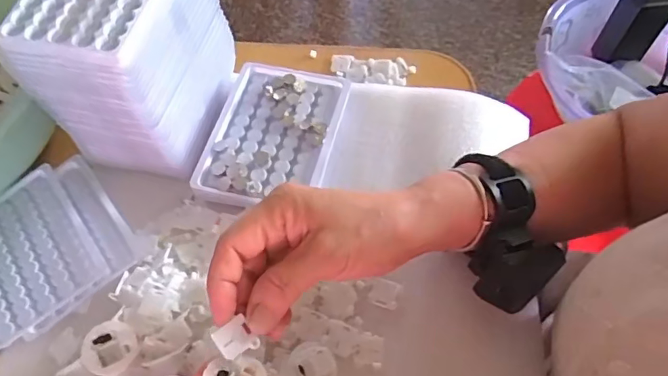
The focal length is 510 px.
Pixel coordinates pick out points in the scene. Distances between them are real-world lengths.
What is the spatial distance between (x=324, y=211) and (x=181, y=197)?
17.5 centimetres

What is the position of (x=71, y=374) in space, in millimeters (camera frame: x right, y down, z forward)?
(-169, 120, 327)

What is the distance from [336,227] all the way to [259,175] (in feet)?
0.422

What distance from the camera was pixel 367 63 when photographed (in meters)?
0.480

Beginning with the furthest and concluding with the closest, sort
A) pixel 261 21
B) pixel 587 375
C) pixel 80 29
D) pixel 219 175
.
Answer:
pixel 261 21 → pixel 219 175 → pixel 80 29 → pixel 587 375

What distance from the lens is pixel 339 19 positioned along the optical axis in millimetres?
1522

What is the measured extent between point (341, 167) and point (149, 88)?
0.159m

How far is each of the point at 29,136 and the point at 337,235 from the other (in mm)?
281

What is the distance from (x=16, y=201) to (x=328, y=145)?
261 millimetres

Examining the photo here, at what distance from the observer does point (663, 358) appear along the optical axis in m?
0.233

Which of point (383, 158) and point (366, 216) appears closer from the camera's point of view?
point (366, 216)

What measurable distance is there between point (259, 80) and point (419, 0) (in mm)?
1244

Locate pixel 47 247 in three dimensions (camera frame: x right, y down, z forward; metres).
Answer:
(-0.217, 0.045, 0.384)

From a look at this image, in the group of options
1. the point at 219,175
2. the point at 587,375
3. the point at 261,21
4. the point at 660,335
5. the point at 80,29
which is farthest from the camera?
the point at 261,21

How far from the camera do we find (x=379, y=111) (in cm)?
43.6

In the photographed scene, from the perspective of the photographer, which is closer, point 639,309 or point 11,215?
point 639,309

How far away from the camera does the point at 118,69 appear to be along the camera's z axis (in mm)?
308

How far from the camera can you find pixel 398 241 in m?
0.294

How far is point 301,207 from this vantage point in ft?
0.934

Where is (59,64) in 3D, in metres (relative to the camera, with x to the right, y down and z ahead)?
(-0.170, -0.076, 0.315)

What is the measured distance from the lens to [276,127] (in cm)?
41.3

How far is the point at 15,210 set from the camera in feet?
1.349
